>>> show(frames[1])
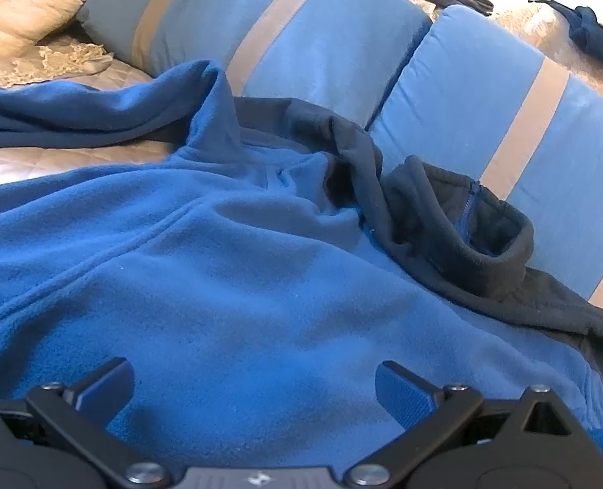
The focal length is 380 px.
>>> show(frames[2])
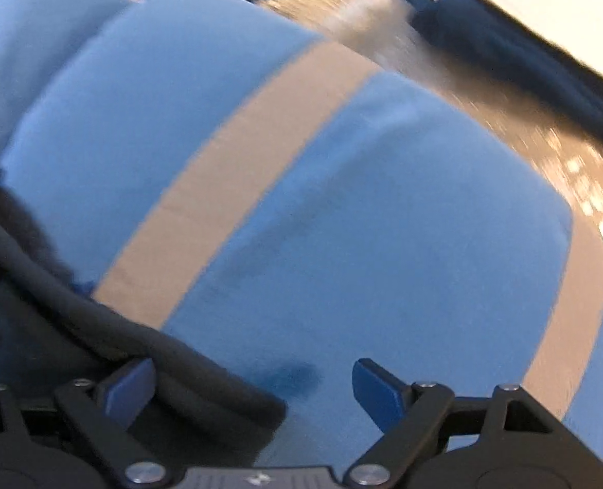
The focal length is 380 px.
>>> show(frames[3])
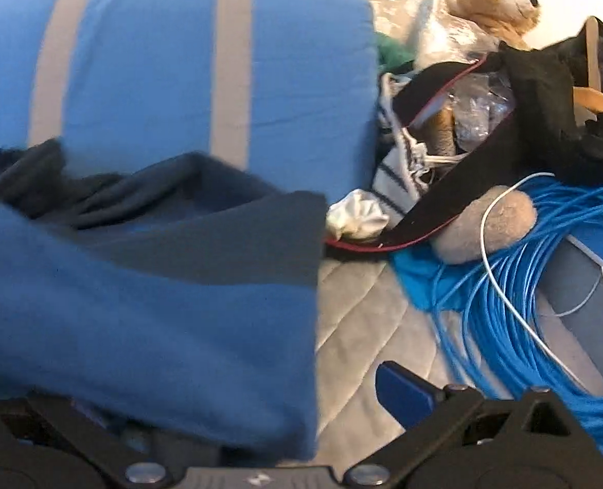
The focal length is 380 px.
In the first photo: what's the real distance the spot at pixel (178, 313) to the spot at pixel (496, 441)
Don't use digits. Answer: Six inches
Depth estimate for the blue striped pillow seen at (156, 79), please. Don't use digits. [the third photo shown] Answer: Fifteen inches
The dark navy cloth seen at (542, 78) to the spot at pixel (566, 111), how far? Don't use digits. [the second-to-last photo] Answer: Two inches
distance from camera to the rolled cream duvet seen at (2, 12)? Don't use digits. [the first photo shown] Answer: Sixteen inches
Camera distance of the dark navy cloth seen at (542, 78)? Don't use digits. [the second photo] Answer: Eleven inches
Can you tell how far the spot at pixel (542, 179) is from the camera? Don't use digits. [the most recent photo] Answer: Fifteen inches
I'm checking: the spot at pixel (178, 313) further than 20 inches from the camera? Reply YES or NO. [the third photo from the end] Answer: NO
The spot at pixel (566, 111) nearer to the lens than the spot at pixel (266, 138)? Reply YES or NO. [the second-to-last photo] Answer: NO
